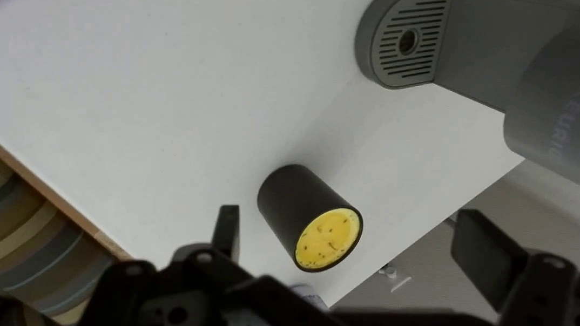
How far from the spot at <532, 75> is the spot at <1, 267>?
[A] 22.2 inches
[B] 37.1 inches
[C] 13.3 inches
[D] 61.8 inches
A
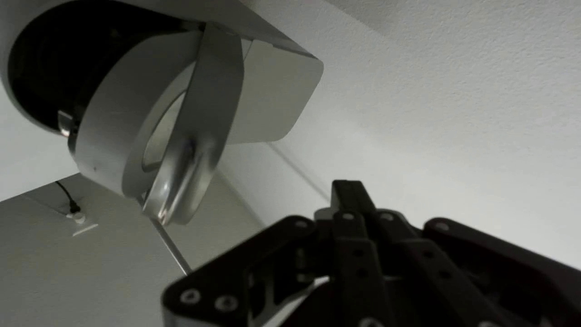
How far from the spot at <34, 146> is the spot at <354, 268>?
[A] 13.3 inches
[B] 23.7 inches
B
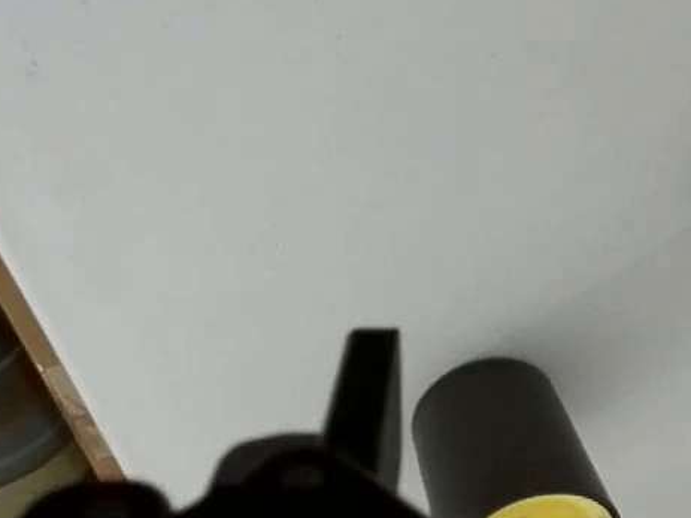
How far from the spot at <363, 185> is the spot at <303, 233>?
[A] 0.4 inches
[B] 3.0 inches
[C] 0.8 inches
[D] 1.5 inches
D
